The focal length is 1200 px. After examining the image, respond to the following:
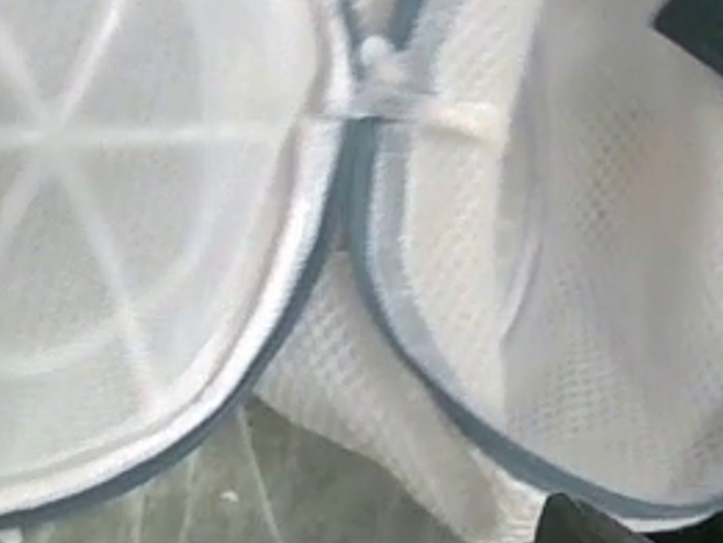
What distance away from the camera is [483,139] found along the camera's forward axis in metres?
0.277

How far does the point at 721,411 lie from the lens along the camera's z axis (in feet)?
0.989

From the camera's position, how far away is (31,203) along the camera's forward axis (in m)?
0.222

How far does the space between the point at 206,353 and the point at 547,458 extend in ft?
0.255

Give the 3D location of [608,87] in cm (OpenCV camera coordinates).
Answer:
(6.7, -5.0, 34.0)

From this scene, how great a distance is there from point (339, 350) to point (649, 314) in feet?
0.322

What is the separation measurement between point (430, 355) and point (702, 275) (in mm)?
96

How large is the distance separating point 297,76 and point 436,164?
3.7 cm

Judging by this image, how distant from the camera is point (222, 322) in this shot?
0.260 metres

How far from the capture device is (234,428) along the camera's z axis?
321mm

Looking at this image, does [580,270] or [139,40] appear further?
[580,270]

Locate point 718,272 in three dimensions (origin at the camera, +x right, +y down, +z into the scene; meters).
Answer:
(0.091, 0.001, 0.316)

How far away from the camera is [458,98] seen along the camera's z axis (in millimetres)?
276

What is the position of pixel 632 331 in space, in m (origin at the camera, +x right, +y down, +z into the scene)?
(0.072, 0.016, 0.327)

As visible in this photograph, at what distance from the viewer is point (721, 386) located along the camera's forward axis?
306 millimetres

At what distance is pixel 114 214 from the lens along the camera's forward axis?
0.771ft

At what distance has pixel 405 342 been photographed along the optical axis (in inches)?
10.21

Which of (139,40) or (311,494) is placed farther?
(311,494)

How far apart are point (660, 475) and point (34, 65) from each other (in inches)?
6.87

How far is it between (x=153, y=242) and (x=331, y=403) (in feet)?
0.200
